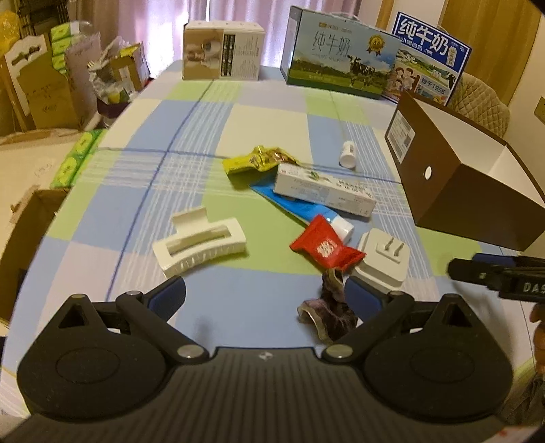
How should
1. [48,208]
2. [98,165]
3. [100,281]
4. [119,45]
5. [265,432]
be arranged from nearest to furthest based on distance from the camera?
[265,432] < [100,281] < [98,165] < [48,208] < [119,45]

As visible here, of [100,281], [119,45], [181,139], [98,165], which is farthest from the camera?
[119,45]

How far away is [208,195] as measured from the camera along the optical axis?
305 mm

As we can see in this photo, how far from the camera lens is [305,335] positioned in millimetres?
209

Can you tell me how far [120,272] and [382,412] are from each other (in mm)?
250

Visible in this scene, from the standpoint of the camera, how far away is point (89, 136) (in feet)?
2.086

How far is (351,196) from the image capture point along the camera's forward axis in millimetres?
292

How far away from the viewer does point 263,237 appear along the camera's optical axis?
0.276 meters

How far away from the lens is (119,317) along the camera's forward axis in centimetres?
8.1

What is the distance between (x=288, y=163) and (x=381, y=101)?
0.478m

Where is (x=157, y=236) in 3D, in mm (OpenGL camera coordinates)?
(-117, -21, -256)

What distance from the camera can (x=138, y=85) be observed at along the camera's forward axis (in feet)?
2.893

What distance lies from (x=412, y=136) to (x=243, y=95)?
1.132 ft

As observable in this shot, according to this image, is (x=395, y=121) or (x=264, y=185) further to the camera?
(x=395, y=121)

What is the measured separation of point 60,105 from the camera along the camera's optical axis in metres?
0.725

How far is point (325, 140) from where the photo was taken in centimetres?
42.5

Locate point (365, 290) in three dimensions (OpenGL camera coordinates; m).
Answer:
(0.047, -0.035, -0.111)

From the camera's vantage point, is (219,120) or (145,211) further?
(219,120)

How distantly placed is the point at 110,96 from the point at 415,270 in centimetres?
115.0

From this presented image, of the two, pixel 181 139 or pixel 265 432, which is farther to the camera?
pixel 181 139

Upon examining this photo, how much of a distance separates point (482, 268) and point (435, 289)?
4.81 inches

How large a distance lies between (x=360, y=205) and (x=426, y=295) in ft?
0.459

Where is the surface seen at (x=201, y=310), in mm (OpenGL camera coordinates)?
(-58, -83, -212)
